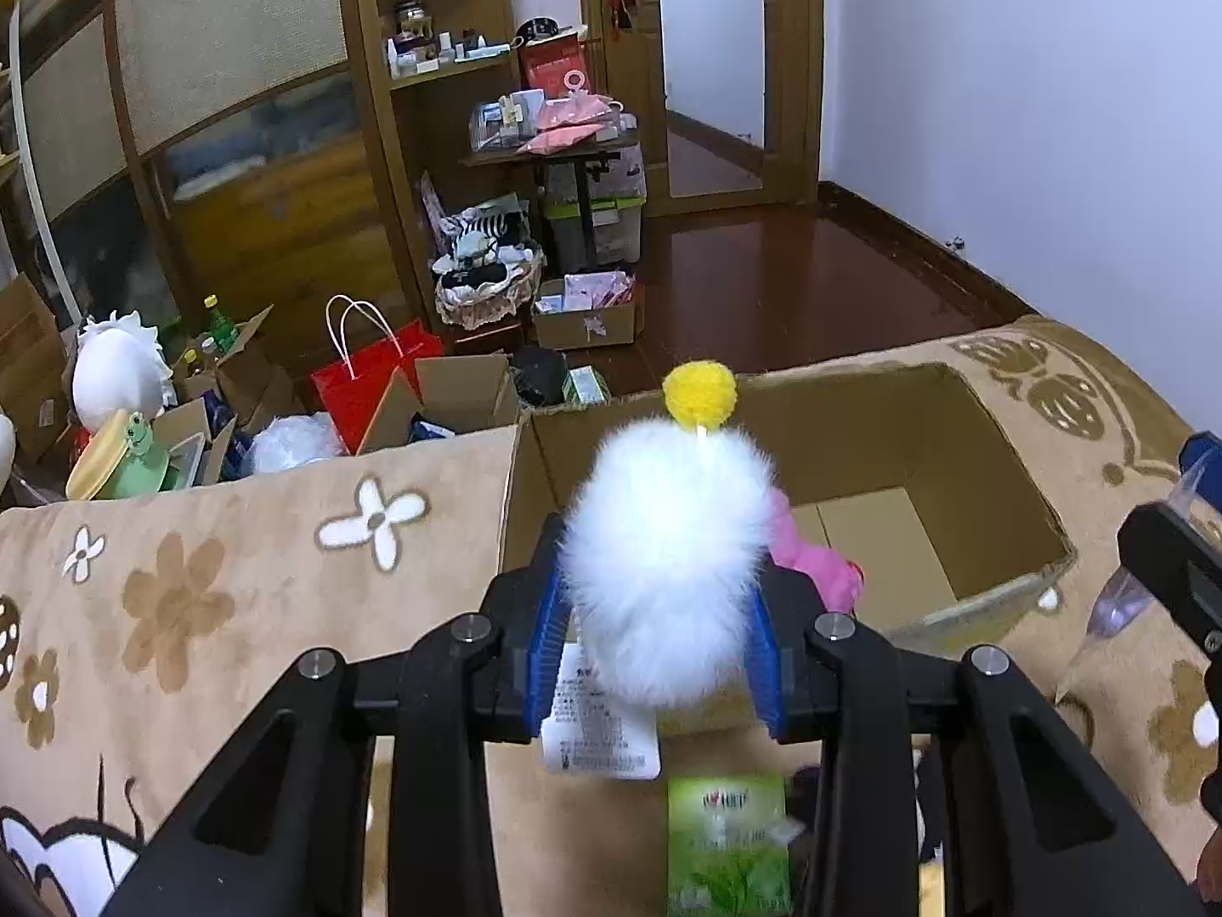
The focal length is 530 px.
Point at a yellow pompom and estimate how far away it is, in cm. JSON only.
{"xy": [699, 393], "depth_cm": 11.0}
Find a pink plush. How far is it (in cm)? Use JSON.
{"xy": [812, 552], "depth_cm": 24.9}
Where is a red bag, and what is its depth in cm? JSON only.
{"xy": [375, 382], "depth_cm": 75.2}
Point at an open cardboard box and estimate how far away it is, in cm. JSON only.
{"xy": [982, 433], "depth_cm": 23.9}
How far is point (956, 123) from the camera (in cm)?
123.3
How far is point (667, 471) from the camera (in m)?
0.09
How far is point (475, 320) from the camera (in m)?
1.15
